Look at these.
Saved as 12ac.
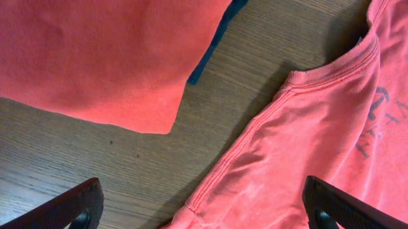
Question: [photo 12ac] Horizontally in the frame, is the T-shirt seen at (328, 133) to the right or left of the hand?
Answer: Right.

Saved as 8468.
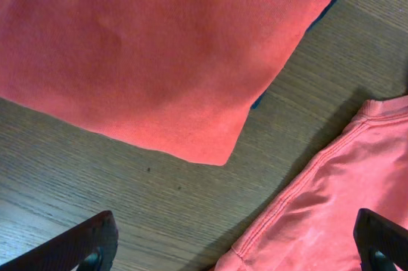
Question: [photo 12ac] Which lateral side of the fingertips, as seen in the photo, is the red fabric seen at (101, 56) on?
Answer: Left.

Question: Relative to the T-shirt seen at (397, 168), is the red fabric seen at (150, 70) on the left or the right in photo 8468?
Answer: Left.

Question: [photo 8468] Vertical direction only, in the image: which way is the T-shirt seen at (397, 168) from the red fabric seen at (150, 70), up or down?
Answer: Down.

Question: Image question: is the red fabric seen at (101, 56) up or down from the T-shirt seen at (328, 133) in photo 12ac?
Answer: Up.

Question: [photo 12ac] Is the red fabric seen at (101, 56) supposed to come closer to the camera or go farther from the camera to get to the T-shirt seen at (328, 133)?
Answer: Farther.

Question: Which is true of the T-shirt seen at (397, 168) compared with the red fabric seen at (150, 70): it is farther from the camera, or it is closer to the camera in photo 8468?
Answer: Farther.

